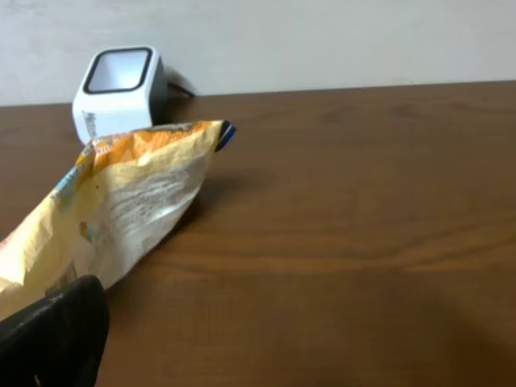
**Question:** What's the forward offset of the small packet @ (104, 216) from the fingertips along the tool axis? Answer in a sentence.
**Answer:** The approach-axis offset between the TCP and the small packet @ (104, 216) is 0.179 meters.

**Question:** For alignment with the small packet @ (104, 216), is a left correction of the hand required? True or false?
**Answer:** True.

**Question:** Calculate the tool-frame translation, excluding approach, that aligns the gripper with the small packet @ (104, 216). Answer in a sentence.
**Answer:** The sideways and vertical offset from the gripper's axis to the small packet @ (104, 216) is 0.149 meters left and 0.092 meters down.

